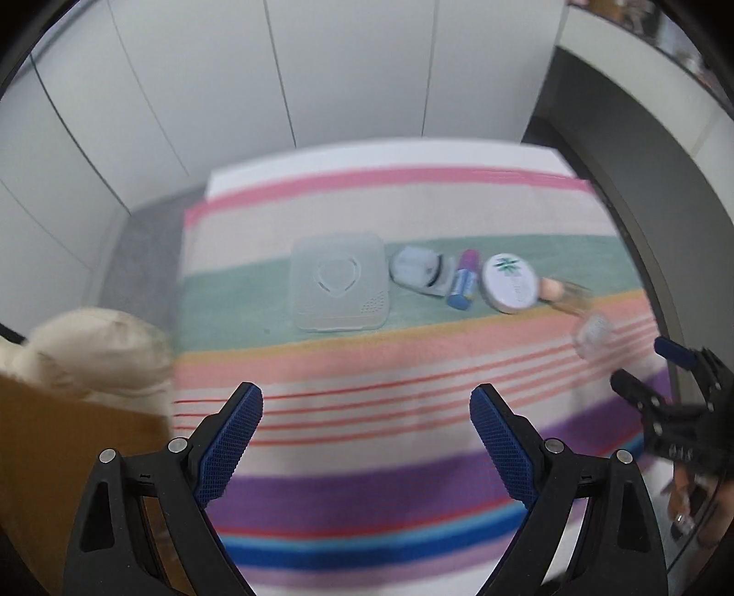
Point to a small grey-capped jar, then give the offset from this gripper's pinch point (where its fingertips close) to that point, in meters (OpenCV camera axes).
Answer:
[415, 271], offset (0.042, -0.067, 0.106)

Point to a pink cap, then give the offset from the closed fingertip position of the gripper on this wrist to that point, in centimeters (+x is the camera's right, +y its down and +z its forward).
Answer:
(548, 289), offset (16.9, -5.4, 9.2)

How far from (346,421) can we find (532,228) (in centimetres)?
27.9

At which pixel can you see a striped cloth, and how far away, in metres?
(367,440), 0.196 metres

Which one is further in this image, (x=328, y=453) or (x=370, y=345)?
(x=370, y=345)

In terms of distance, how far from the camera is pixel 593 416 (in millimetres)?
191

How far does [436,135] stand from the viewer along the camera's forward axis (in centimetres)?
89.1

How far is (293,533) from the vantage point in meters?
0.164

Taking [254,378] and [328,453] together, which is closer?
[328,453]

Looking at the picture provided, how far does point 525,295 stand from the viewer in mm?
224

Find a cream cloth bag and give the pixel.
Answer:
[97,353]

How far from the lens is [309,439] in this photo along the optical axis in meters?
0.196

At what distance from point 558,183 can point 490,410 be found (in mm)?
385

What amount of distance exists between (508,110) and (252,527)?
4.099 ft

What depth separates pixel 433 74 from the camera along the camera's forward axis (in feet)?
2.135

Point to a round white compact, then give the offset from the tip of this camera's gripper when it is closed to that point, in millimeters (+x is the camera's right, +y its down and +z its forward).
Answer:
(510, 283), offset (129, -58, 97)

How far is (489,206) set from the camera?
0.283m

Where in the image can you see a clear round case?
(593, 333)

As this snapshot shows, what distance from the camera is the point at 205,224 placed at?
0.918 ft

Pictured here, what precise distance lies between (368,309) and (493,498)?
0.186 metres

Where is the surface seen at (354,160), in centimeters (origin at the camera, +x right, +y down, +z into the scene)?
(-1.4, -18.3, 31.3)

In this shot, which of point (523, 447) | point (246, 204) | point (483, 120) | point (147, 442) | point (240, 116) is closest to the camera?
point (523, 447)

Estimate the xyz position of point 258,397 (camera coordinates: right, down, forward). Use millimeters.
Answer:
(-44, 36, 106)
